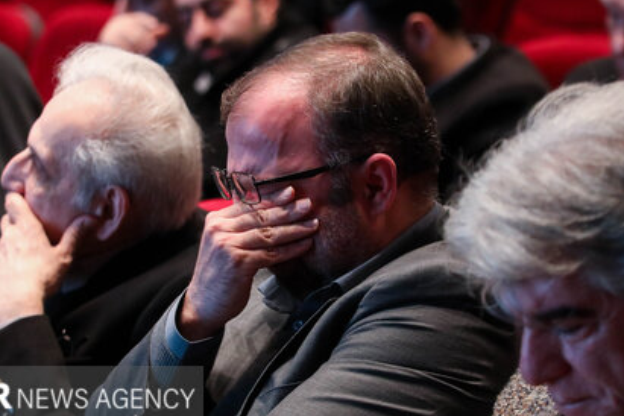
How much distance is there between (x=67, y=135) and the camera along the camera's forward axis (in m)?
1.79

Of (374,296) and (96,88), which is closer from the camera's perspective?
(374,296)

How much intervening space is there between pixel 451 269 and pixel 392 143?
0.67ft

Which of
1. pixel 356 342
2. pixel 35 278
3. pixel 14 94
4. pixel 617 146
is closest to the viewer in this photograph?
pixel 617 146

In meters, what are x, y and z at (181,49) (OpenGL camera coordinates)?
(-0.40, 0.48, -3.33)

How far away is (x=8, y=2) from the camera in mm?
4819

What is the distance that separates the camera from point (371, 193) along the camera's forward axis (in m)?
1.43

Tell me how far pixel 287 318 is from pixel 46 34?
90.6 inches

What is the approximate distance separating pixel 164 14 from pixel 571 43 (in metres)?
1.29

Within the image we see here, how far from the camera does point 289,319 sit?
151cm

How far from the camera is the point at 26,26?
3.83 meters

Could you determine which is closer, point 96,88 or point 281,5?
point 96,88

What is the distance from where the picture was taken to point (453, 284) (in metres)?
1.33

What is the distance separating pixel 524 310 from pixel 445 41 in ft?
5.96

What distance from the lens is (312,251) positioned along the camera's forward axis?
1455 millimetres

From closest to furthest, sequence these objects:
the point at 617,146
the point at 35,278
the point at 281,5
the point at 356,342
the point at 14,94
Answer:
the point at 617,146, the point at 356,342, the point at 35,278, the point at 14,94, the point at 281,5

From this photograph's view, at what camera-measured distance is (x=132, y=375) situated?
154cm

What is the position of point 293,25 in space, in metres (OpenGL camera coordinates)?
(-0.05, 0.54, -3.21)

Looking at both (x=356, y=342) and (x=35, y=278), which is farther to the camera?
(x=35, y=278)

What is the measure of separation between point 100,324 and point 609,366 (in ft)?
3.00

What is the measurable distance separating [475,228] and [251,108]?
45 centimetres

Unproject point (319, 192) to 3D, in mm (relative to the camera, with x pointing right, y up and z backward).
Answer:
(10, 21, -1425)

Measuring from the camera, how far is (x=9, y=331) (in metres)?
1.64
